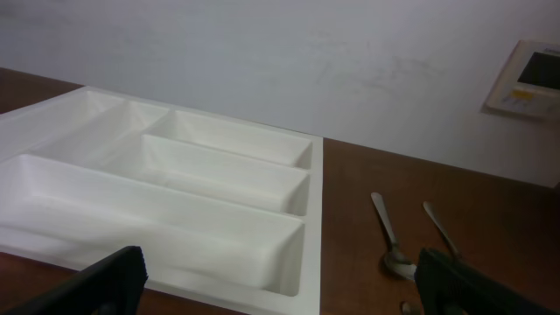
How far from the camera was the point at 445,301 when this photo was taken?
7.9 cm

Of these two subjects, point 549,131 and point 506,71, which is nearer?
point 506,71

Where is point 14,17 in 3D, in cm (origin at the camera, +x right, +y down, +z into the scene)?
(-55.6, -29.5, 59.7)

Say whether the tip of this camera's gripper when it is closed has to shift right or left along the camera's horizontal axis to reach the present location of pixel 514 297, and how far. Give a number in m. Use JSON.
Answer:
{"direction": "right", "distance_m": 0.052}

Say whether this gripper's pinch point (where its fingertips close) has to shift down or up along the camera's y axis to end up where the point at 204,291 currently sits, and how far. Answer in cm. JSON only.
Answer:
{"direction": "down", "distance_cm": 6.4}

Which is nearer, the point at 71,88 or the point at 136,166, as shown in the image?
the point at 136,166

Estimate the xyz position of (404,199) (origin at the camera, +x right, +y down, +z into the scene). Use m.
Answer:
(0.208, 0.070, 0.463)

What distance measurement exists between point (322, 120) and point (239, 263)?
1.313 ft

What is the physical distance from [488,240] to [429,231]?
0.303ft

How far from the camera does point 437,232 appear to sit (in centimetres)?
40.2

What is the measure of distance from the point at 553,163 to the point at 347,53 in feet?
1.640

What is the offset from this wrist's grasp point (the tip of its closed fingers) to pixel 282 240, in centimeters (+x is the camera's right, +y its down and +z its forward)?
(0.5, 5.5, 21.1)

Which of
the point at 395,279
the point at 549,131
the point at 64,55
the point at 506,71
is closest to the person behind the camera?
the point at 395,279

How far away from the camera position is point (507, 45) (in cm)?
52.1

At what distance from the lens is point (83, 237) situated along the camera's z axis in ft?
0.953

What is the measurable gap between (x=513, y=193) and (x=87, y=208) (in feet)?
2.359

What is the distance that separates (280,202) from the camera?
0.396 metres

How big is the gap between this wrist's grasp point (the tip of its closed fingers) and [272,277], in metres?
0.210

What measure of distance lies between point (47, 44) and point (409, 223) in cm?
79.9

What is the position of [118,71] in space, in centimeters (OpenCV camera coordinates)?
(-35.1, -18.8, 62.3)

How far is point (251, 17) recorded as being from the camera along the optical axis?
54.6cm

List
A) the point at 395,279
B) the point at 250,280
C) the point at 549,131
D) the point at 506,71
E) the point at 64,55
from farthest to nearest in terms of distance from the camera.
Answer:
the point at 64,55 → the point at 549,131 → the point at 506,71 → the point at 395,279 → the point at 250,280

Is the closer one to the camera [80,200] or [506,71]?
[80,200]

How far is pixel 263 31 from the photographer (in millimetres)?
556

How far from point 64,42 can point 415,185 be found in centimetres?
77.6

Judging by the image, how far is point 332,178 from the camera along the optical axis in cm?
47.8

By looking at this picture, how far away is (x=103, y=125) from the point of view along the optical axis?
42.7 cm
